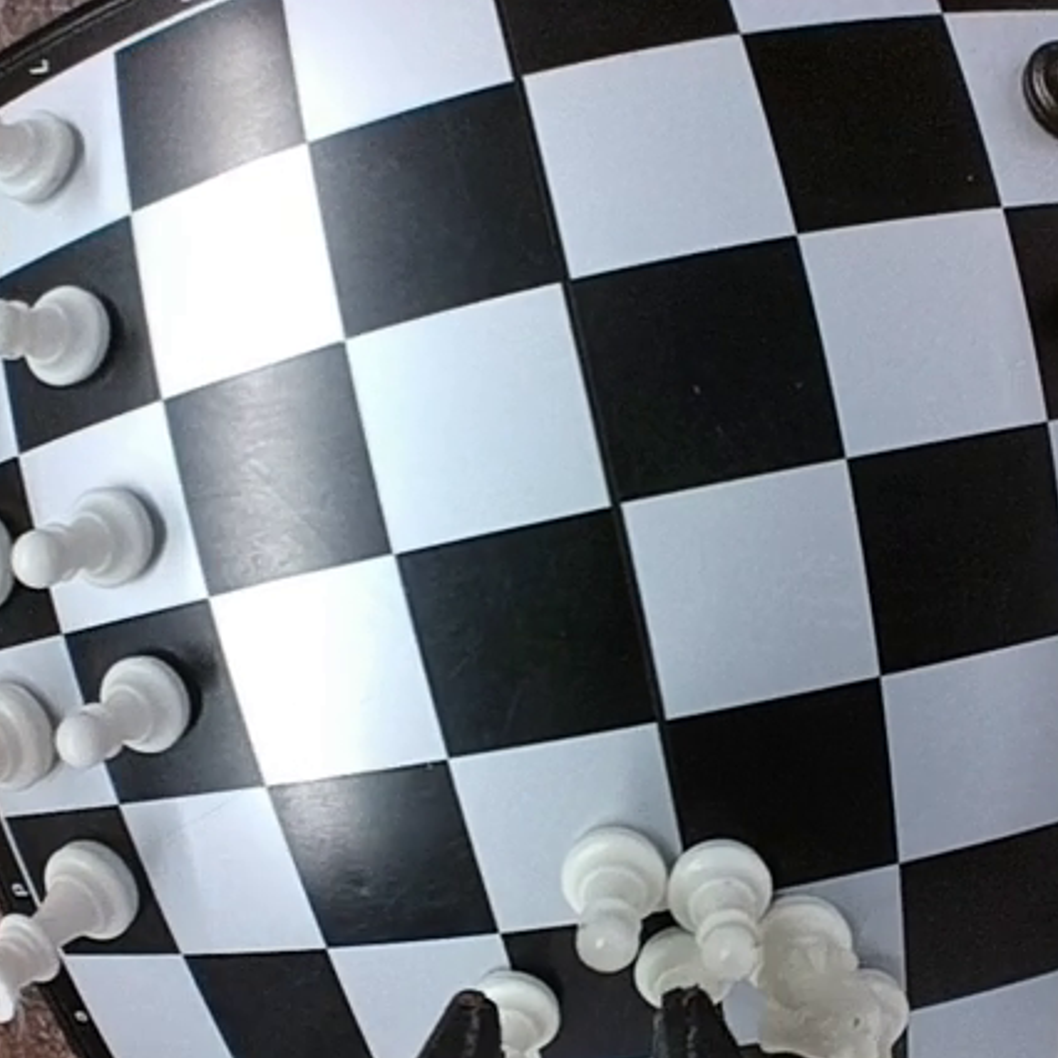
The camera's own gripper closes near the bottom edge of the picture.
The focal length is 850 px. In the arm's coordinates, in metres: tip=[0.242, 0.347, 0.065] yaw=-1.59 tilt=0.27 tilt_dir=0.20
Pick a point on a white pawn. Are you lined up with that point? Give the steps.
White pawn: at (93, 897)
Going straight down, the gripper lands at: (585, 969)
Offset right in the image ≈ -0.087 m
Offset up in the image ≈ -0.006 m (measured in the arm's xy plane; from this camera angle, the point appears above the landing spot)
Image right, in the arm's axes = (cos(yaw), sin(yaw)) = (cos(-1.59), sin(-1.59)) = (-0.019, -1.000)
Image up, in the arm's axes = (-sin(yaw), cos(yaw)) = (1.000, -0.019)
Move = offset right × image right + offset up × image up = -0.087 × (-0.019, -1.000) + (-0.006) × (1.000, -0.019) = (-0.004, 0.087) m
Target = tip + move = (0.242, 0.347) + (-0.004, 0.087) = (0.238, 0.434) m
Distance to move = √((-0.004)² + 0.087²) = 0.087 m
Lined up (within 0.02 m)? 0.087 ≥ 0.02, so no
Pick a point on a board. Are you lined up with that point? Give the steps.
Board: at (612, 413)
Going straight down, the gripper lands at: (585, 969)
Offset right in the image ≈ 0.003 m
Offset up in the image ≈ 0.072 m
Image right, in the arm's axes = (cos(yaw), sin(yaw)) = (cos(-1.59), sin(-1.59)) = (-0.019, -1.000)
Image up, in the arm's axes = (-sin(yaw), cos(yaw)) = (1.000, -0.019)
Move = offset right × image right + offset up × image up = 0.003 × (-0.019, -1.000) + 0.072 × (1.000, -0.019) = (0.072, -0.004) m
Target = tip + move = (0.242, 0.347) + (0.072, -0.004) = (0.314, 0.343) m
Distance to move = √(0.072² + (-0.004)²) = 0.072 m
Lined up (within 0.02 m)? 0.072 ≥ 0.02, so no
